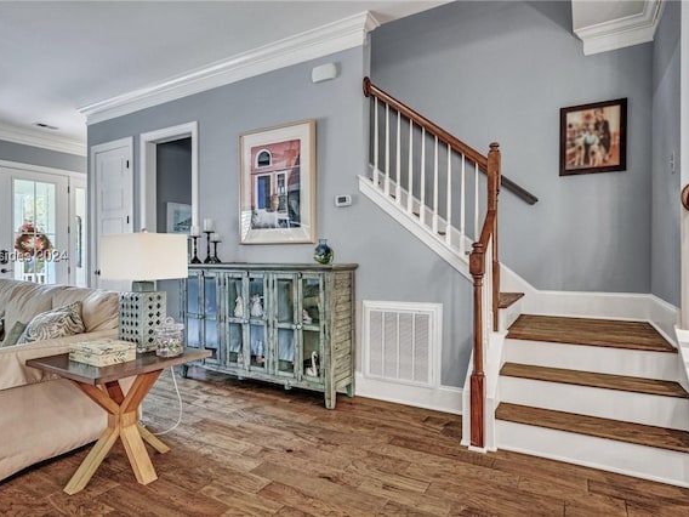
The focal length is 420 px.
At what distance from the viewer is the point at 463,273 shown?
2.95 meters

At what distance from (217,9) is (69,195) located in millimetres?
5025

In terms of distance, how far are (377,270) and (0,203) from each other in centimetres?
569

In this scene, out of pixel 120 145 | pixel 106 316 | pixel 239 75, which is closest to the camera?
pixel 106 316

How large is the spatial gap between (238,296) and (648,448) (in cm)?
293

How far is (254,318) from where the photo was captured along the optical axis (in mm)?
3455

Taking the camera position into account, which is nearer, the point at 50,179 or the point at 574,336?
the point at 574,336

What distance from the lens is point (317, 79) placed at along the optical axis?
3.60m

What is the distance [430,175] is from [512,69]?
3.72ft

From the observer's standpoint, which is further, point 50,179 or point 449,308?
point 50,179

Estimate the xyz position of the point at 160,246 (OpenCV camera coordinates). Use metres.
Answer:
(-0.98, -0.06, 2.27)

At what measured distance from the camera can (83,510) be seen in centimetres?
189

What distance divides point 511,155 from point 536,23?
111 centimetres

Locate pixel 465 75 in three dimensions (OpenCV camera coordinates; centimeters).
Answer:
(111, -168, 380)

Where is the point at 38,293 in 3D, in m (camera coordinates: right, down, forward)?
(-2.27, 0.26, 3.19)

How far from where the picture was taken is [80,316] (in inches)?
103

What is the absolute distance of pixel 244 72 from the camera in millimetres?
4051

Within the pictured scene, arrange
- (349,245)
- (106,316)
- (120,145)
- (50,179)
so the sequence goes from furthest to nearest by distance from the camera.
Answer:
(50,179) > (120,145) > (349,245) > (106,316)

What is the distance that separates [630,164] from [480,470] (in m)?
2.61

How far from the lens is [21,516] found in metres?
1.85

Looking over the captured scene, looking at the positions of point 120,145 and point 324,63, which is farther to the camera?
point 120,145

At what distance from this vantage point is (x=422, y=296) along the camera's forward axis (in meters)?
3.11

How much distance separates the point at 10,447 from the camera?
6.94 ft
